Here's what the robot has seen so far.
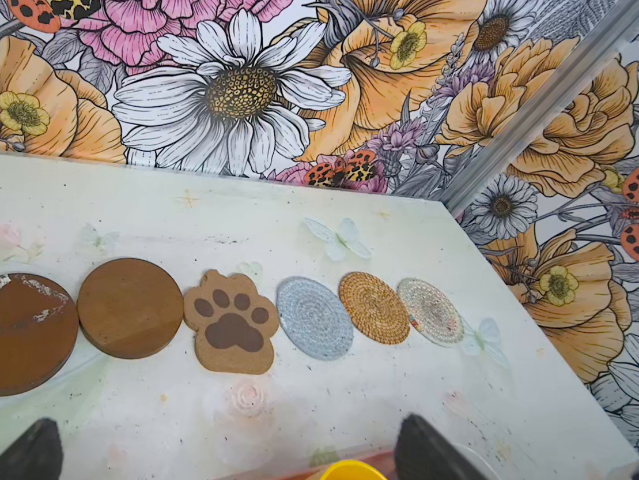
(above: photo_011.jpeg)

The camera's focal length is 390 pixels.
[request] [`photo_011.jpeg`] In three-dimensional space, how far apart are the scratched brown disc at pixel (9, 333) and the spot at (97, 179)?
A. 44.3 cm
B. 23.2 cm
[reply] B
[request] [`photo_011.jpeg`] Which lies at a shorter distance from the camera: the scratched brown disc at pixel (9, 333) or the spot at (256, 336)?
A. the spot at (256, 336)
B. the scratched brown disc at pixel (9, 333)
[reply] B
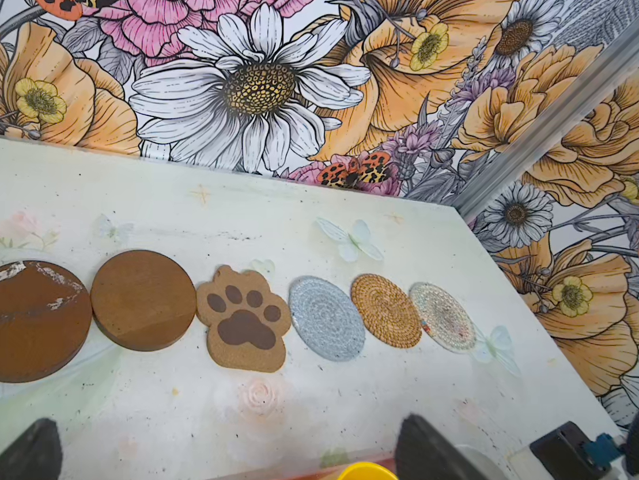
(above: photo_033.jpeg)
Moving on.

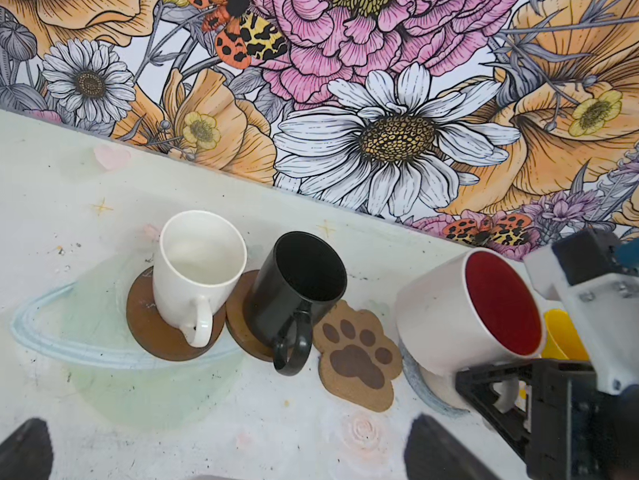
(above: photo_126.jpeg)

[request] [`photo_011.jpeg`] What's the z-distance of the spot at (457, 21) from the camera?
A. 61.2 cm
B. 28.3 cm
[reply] A
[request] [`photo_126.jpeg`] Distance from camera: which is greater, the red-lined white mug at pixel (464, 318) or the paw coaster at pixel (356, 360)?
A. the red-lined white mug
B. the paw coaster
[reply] B
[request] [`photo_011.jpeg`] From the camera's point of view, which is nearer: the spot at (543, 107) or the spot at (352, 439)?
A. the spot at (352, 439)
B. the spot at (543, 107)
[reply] A
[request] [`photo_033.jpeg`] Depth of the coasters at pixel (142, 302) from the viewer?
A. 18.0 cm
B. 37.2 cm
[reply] B
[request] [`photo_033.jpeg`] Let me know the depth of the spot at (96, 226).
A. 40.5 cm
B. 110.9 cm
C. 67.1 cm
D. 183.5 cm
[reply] A
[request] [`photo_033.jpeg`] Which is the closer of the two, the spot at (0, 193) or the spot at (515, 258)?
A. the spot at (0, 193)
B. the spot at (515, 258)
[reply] A
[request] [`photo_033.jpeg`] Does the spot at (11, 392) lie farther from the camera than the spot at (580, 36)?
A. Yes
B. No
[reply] B
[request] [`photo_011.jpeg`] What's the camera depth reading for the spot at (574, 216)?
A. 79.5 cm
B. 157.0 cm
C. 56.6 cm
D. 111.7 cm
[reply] A
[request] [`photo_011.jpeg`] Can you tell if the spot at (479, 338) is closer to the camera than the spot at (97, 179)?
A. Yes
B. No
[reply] B
